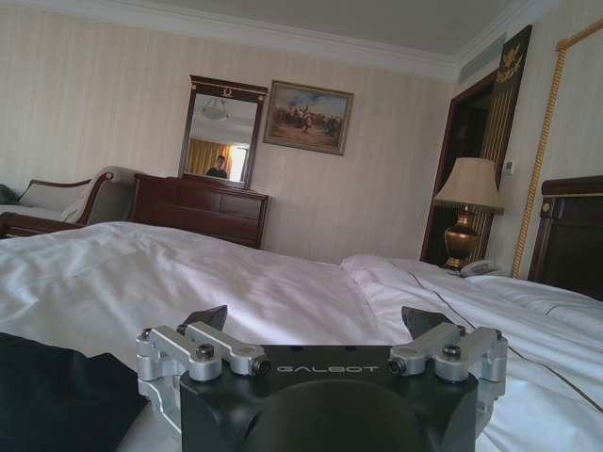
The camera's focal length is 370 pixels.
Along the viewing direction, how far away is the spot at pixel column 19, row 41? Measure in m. 3.48 meters
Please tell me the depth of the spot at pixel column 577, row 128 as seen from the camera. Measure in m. 1.84 meters
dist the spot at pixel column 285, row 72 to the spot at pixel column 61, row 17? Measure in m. 2.18 meters
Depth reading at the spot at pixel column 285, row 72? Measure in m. 3.54 meters
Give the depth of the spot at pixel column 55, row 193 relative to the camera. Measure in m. 3.47 meters
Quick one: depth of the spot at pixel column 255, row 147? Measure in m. 3.56 meters
